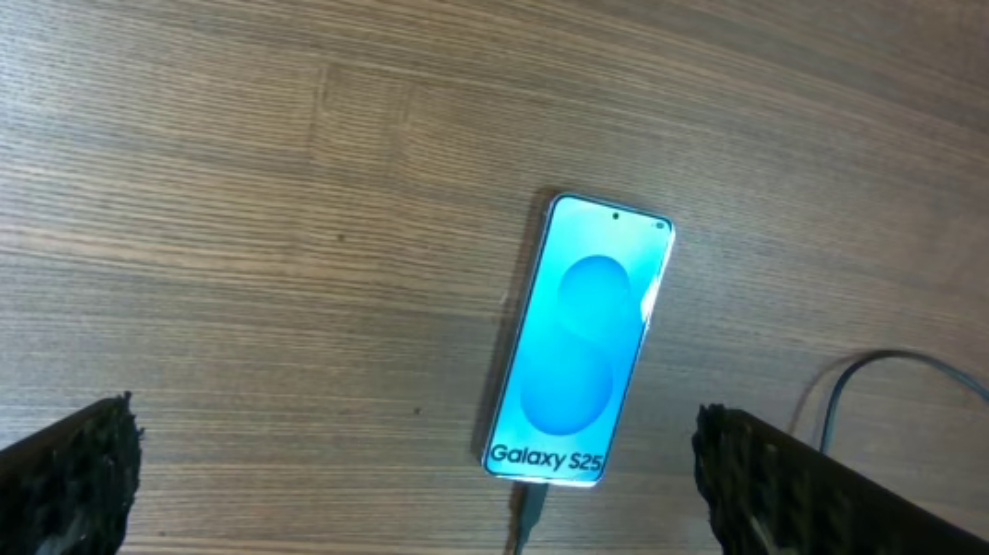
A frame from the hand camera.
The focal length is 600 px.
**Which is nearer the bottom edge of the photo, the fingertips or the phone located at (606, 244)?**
the fingertips

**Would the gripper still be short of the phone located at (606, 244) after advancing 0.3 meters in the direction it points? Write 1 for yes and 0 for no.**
0

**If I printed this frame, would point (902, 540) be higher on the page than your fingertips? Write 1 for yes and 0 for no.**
0

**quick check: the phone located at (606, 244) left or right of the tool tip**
right

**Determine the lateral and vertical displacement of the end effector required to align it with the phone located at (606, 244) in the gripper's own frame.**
0.087 meters right, 0.066 meters down

